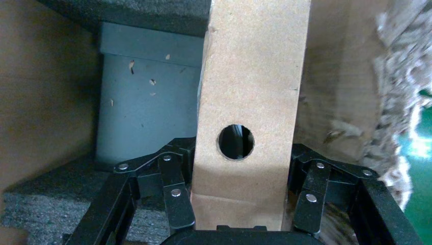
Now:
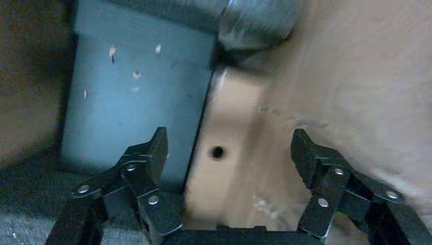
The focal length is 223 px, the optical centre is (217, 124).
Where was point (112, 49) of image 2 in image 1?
[131, 63]
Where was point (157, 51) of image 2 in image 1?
[167, 60]
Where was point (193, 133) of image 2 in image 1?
hidden
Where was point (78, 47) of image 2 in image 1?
[104, 65]
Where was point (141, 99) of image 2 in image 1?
[158, 102]
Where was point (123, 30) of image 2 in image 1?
[137, 45]
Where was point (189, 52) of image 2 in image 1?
[194, 57]
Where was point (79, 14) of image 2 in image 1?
[103, 37]
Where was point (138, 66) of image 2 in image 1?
[153, 74]
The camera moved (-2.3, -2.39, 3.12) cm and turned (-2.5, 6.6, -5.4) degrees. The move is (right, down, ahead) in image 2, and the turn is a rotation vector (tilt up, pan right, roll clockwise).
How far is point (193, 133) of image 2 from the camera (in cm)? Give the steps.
Same point in image 1: hidden, so can't triangulate
Depth by eye ≈ 29.3 cm
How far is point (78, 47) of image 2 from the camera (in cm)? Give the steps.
Same point in image 1: (104, 65)
Lens distortion: small
Corrected for the turn = (104, 65) rotated by (2.5, -6.6, 5.4) degrees = (75, 37)
Disparity in y = 37 - 47 = -10 px
Pixels from centre = 37 - 124 = -87 px
Depth = (focal length · move down - pixels from centre · move ahead) / disparity = (223 · (-2.39) - (-87) · 3.12) / (-10) = (-532.97 - (-271.44)) / (-10) = -261.53 / (-10) = 26.2 cm
